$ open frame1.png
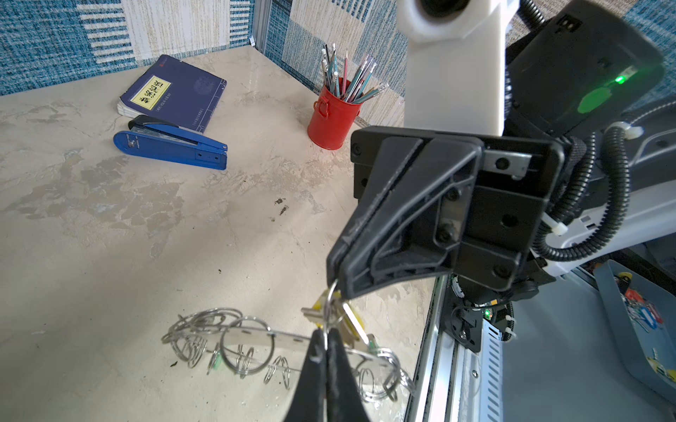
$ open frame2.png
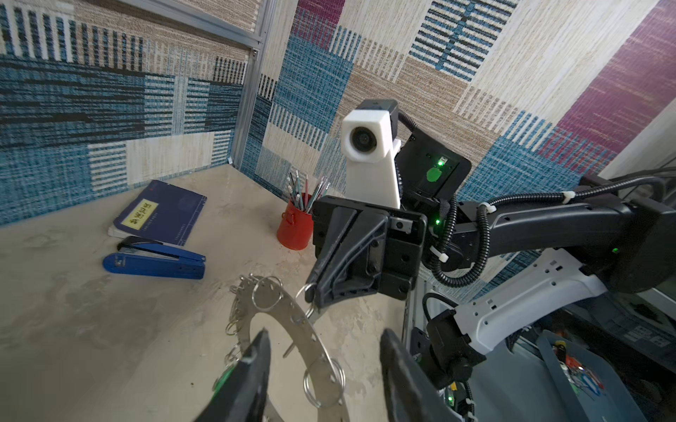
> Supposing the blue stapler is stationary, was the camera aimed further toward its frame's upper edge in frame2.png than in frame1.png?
Yes
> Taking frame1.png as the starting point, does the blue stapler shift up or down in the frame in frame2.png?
Down
